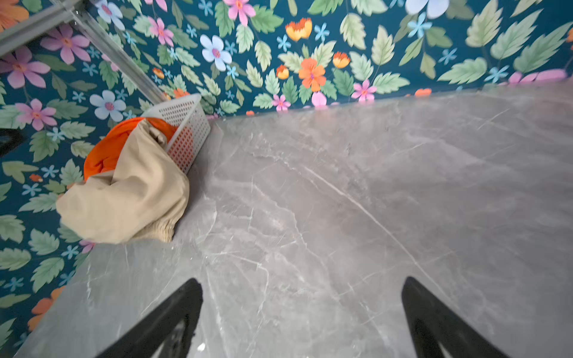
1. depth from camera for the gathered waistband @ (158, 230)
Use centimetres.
46.5 cm
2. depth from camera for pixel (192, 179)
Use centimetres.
56.7 cm
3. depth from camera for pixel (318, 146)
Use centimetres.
46.8 cm
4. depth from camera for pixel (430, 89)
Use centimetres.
45.8 cm
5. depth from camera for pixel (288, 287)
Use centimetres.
32.0 cm
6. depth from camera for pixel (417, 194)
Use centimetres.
33.0 cm
